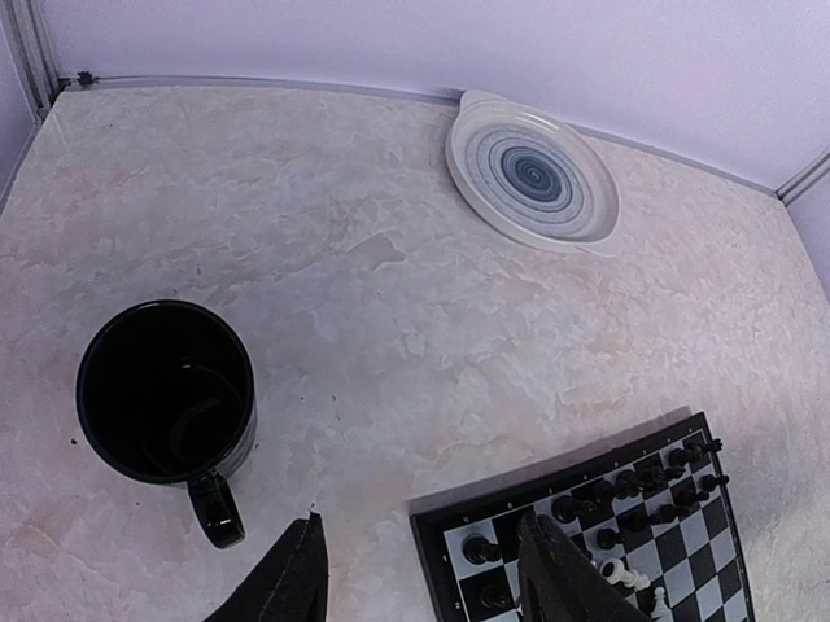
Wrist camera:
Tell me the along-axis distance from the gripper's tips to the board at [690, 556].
Around 10.8 cm.
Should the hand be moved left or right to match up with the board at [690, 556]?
Right.
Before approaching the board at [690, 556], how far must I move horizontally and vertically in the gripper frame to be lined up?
22.0 cm to the right, 21.6 cm down.
